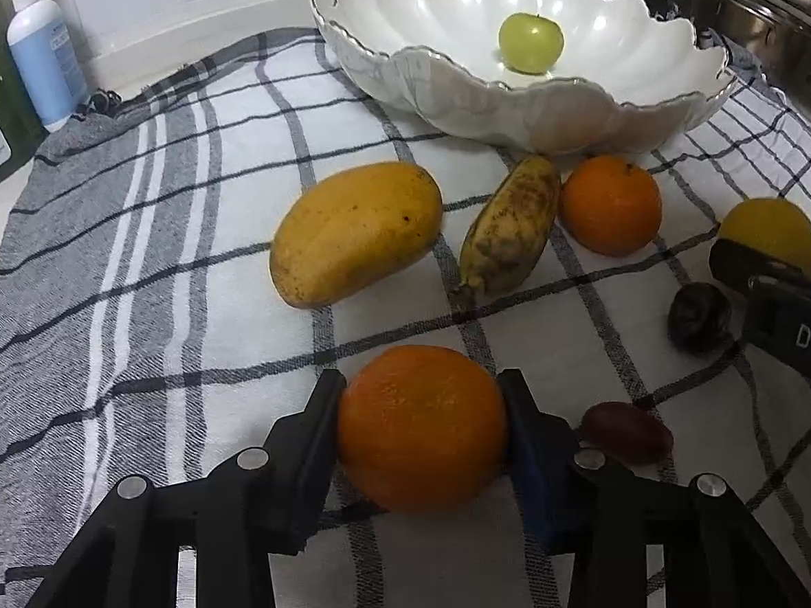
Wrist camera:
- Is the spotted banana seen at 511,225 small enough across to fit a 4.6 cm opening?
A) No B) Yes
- B)
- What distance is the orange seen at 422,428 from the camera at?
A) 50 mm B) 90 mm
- B)
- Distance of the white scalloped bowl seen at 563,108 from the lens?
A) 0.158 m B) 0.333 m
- A)
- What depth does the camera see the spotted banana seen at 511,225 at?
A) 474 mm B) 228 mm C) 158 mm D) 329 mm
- C)
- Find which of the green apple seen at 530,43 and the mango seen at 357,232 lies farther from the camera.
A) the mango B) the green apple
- B)
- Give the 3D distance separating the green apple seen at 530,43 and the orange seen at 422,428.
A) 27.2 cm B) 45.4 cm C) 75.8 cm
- A)
